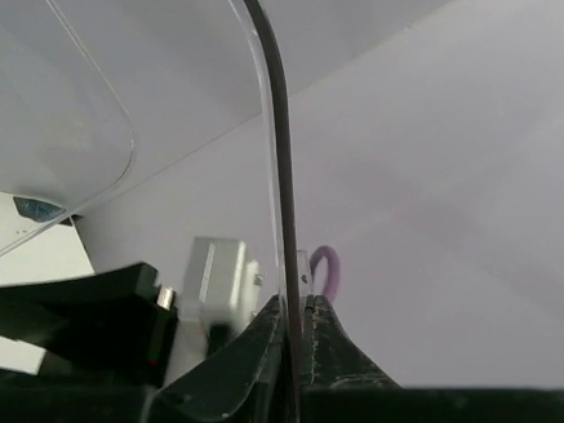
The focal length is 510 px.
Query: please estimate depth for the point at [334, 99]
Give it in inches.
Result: Depth: 32.2 in.
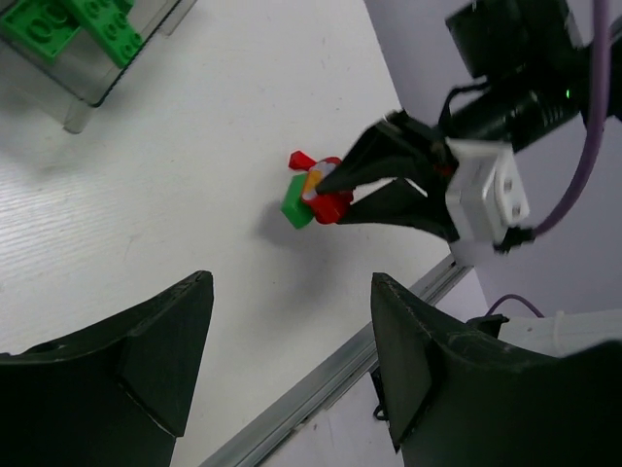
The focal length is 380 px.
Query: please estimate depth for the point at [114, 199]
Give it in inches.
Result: Depth: 12.9 in.
